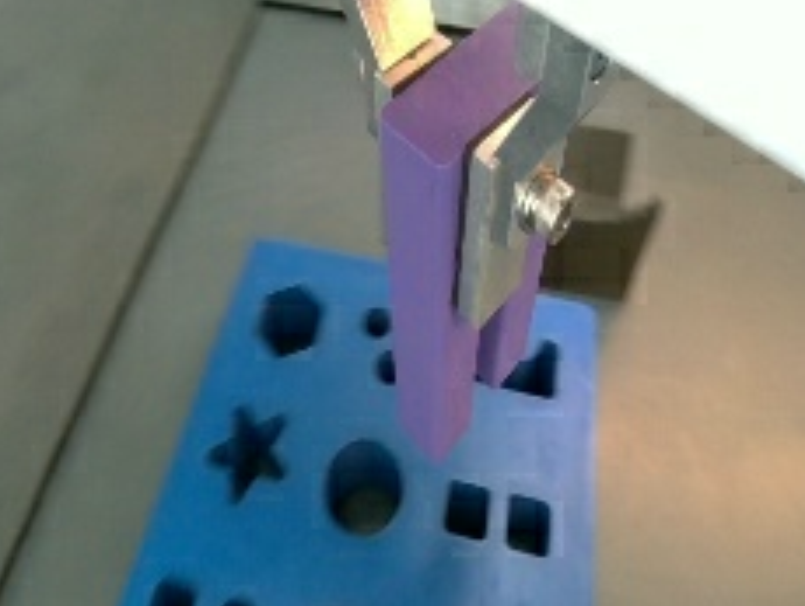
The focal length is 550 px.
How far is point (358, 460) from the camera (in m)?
0.320
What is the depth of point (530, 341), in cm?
33.5
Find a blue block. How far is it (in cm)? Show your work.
Location: (474, 600)
Edge pixels: (164, 495), (589, 582)
Apparent size = sqrt((589 - 164)^2 + (582 - 495)^2) = 434 px
Real size ≈ 22.4 cm
Depth = focal length * real size / apparent size = 550 * 22.4 / 434 = 28.4 cm
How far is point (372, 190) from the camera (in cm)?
45.8
